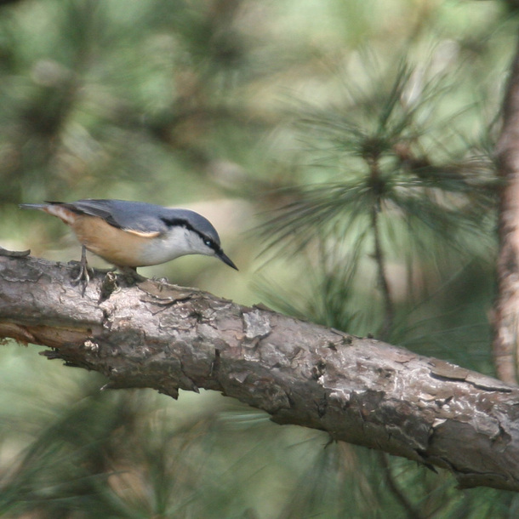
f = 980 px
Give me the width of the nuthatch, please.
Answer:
roughly 4.2 cm
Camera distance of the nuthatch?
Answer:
roughly 55.7 cm
